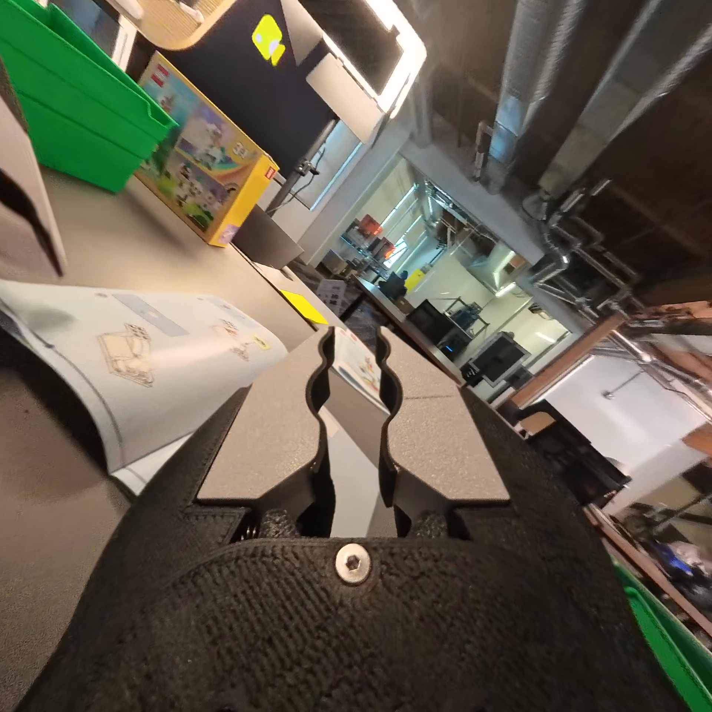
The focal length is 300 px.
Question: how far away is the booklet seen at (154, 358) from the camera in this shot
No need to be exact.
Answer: 17 cm

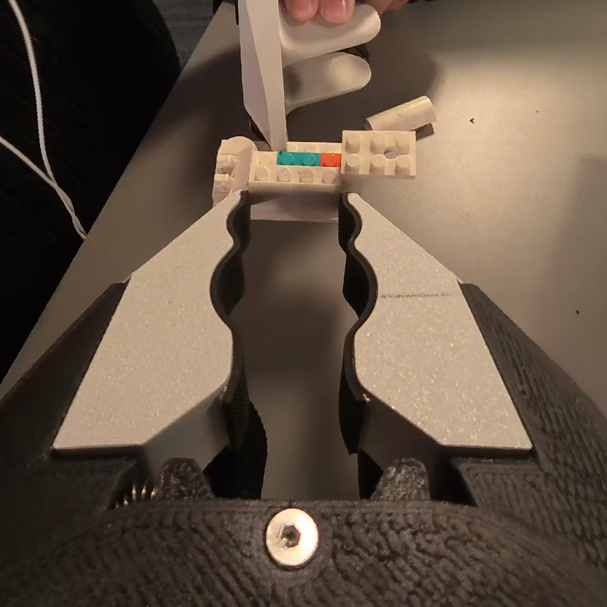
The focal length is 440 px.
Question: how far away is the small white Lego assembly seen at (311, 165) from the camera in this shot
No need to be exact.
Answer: 15 cm

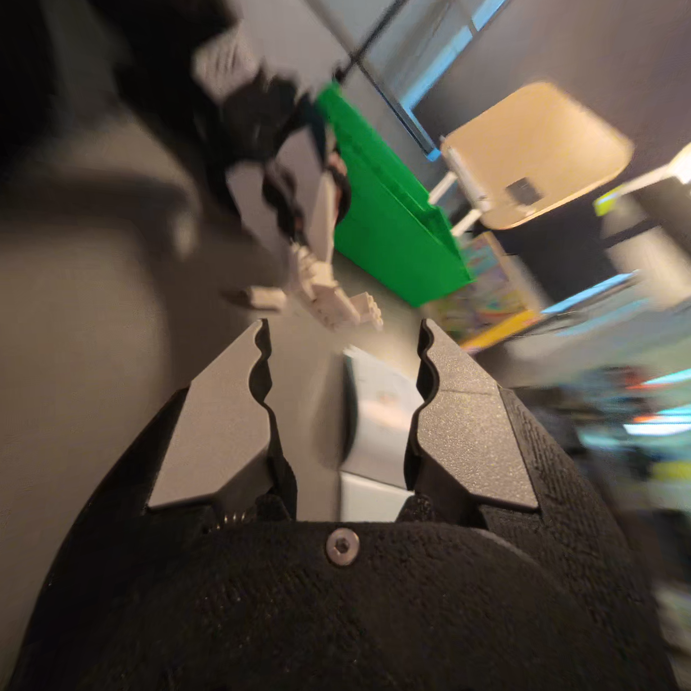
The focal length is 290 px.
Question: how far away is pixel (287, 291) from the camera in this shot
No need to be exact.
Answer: 28 cm

